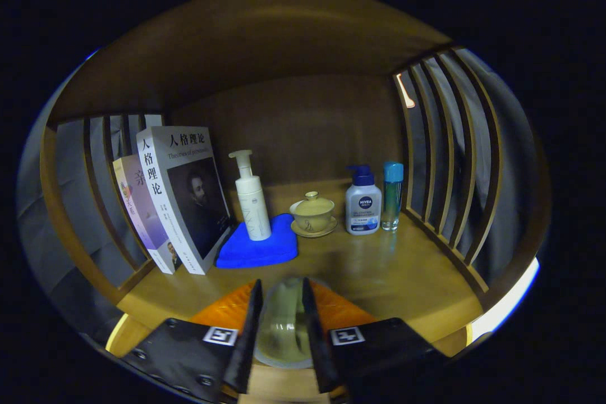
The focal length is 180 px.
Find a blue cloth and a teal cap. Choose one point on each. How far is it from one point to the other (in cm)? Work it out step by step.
Blue cloth: pixel (245, 253), depth ≈ 28.0 cm
Teal cap: pixel (392, 167), depth ≈ 25.5 cm
Gap across the image ≈ 28.4 cm
Depth gap = 28.0 − 25.5 = 2.5 cm
Straight-line distance = √(gap across the image² + depth gap²) = √(28.4² + 2.5²) = 28.5 cm
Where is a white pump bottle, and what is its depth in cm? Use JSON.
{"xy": [250, 195], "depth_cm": 29.7}
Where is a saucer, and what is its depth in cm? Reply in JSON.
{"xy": [330, 228], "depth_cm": 32.8}
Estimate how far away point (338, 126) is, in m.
0.32
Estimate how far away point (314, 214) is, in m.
0.30
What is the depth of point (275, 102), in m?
0.31
